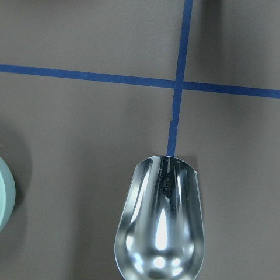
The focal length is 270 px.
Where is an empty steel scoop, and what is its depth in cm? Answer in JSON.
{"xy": [162, 221], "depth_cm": 30.4}
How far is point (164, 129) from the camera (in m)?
0.337
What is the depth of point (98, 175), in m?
0.342
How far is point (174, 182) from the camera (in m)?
0.315
